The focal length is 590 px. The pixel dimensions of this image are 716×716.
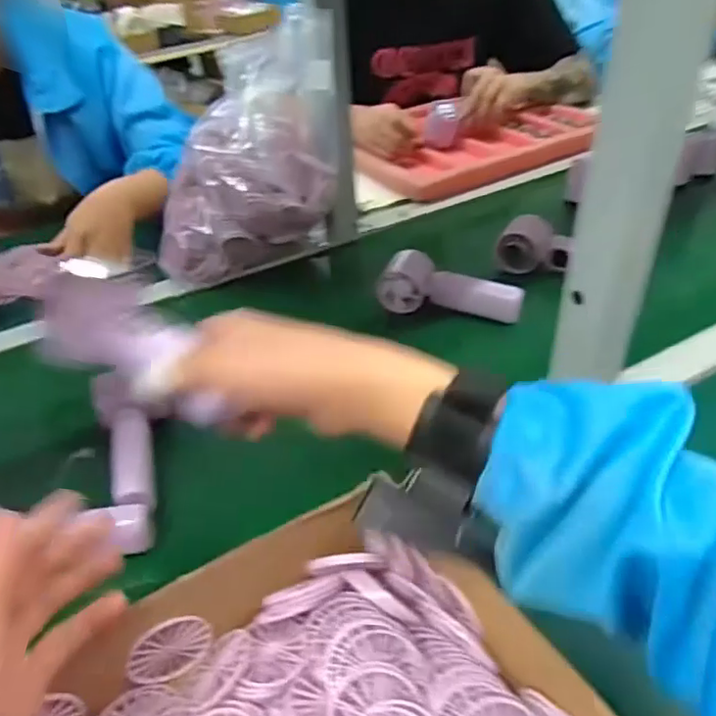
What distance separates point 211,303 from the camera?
2.507 ft

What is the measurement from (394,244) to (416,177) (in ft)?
0.777

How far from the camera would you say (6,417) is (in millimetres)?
857

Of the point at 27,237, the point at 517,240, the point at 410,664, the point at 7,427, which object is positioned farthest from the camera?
the point at 27,237

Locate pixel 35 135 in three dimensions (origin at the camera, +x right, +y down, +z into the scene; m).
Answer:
(-0.499, -0.345, 0.909)

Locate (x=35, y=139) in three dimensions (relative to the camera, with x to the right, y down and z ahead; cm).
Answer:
(-50.2, -34.0, 91.4)

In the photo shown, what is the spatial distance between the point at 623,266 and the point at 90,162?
0.871 metres

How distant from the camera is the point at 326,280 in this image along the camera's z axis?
87.4 centimetres

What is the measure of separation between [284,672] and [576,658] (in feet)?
0.532

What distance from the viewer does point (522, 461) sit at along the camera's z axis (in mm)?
239

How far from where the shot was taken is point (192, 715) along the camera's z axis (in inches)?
12.98

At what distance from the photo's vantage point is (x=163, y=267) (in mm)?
759

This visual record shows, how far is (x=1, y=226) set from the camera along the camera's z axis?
36.91 inches

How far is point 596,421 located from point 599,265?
0.220 m

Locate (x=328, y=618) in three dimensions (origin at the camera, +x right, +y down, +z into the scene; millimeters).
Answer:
(-18, 157, 353)

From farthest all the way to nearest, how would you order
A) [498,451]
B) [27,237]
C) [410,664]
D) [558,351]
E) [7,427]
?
[27,237] → [7,427] → [558,351] → [410,664] → [498,451]

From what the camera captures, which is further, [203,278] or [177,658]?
[203,278]

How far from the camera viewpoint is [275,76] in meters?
0.708

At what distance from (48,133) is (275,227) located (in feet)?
1.510

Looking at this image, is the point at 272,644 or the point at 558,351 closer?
the point at 272,644

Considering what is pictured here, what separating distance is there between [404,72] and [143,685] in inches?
45.45

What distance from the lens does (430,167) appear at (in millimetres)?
942

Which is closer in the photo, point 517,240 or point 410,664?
point 410,664
